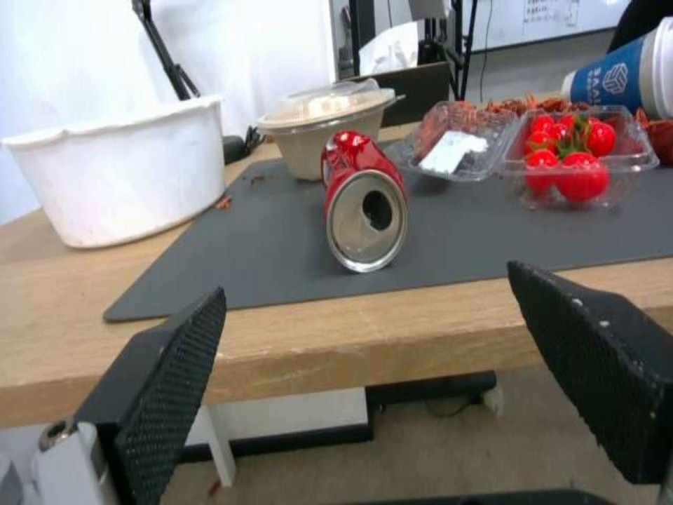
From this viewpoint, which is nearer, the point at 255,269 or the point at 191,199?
the point at 255,269

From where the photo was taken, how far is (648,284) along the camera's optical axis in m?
0.182

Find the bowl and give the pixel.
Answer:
(323, 127)

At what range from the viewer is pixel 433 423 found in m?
1.098

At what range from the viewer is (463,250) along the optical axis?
0.789 feet

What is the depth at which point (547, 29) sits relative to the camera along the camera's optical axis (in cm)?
235.3

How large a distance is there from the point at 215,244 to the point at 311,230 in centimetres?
9.0

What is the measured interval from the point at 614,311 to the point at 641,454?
0.079 feet

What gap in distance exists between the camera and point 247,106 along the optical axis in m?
0.776

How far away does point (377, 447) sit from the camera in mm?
1066

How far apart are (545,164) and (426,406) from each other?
986mm

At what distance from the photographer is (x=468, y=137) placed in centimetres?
40.3

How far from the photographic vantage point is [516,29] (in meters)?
2.345

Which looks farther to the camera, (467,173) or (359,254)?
(467,173)

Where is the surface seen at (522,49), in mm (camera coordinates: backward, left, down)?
(-2512, -1378, -1132)

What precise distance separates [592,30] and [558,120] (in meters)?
2.699

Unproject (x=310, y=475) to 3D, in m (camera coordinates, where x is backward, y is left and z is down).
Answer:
(-1.028, 0.077, 0.500)

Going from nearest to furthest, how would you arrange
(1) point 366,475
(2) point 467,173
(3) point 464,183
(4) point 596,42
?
(2) point 467,173
(3) point 464,183
(1) point 366,475
(4) point 596,42
